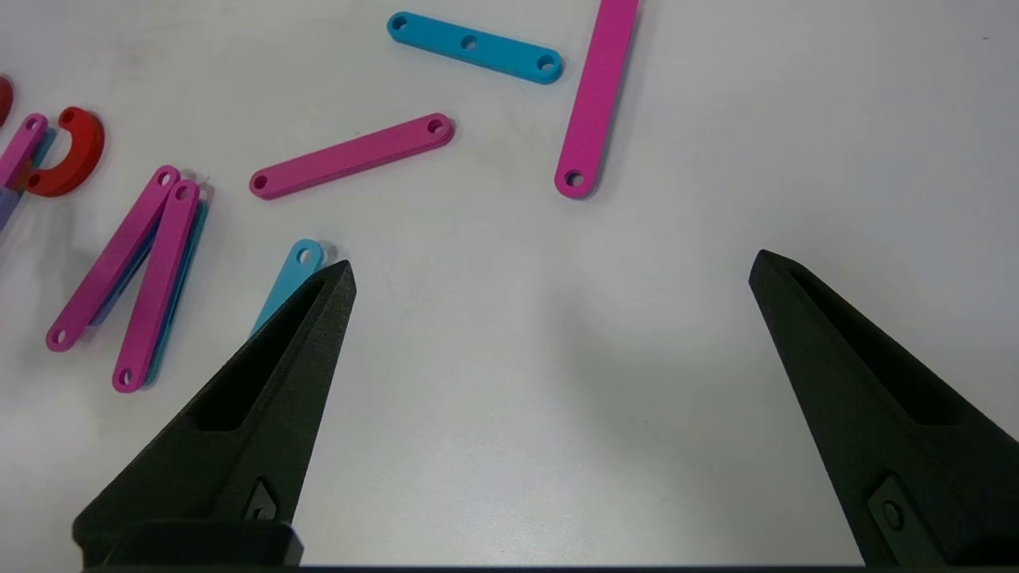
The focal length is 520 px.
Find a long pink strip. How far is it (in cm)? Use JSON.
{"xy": [86, 301], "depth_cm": 31.0}
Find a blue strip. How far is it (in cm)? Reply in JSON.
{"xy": [525, 60], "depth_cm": 28.7}
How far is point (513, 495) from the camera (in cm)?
23.4
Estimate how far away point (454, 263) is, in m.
0.27
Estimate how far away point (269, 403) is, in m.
0.08
